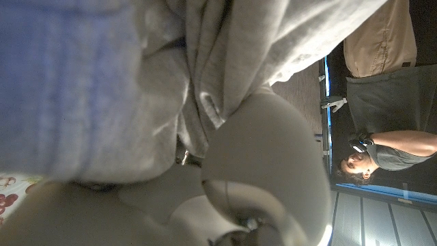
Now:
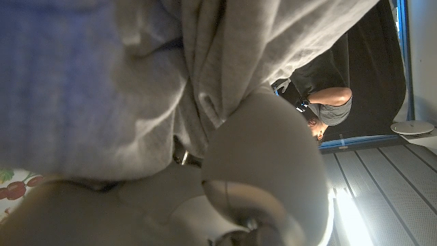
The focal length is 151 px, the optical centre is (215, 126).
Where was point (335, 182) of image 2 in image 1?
[382, 237]
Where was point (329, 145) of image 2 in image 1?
[382, 191]
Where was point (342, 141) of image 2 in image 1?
[405, 193]
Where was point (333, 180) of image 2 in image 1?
[379, 236]
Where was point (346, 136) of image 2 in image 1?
[413, 188]
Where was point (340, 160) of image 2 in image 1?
[396, 214]
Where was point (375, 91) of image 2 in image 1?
out of view
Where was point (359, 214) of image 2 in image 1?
out of view
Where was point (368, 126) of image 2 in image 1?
out of view
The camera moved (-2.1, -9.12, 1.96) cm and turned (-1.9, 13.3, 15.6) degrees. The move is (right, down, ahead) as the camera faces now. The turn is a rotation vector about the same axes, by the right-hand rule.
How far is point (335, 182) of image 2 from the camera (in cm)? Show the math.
Match in image 1: (382, 237)
Lens distortion: small, but non-square pixels can throw off triangulation
Depth by eye ≈ 159.5 cm
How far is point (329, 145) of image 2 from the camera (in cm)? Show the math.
Match in image 1: (382, 191)
Lens distortion: small, but non-square pixels can throw off triangulation
Depth by eye ≈ 194.5 cm
